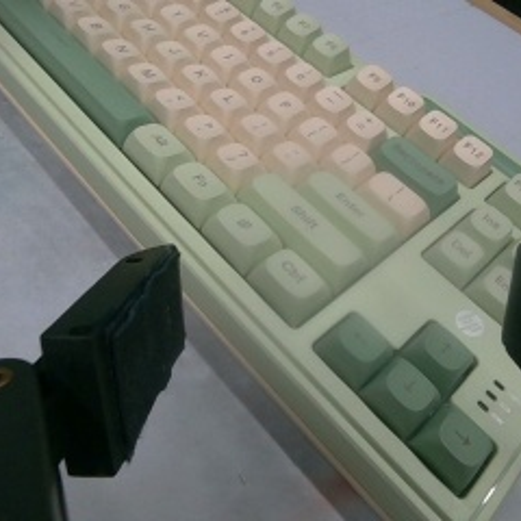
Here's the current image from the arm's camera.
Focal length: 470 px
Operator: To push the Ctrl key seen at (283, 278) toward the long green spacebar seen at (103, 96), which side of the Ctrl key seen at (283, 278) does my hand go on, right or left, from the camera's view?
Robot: right
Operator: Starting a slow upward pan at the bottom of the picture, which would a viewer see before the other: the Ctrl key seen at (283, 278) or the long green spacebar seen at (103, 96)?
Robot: the Ctrl key
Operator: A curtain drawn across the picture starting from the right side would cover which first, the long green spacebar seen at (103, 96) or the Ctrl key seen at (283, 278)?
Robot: the Ctrl key
